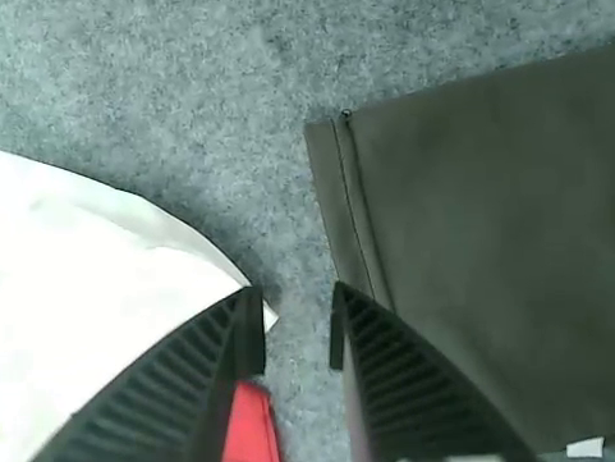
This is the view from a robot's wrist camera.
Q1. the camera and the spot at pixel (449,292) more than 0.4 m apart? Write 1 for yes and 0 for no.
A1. 0

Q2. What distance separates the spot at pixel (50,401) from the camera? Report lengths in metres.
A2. 0.223 m

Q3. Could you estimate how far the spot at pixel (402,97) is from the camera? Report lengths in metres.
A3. 0.237 m

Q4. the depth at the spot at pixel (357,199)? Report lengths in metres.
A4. 0.245 m

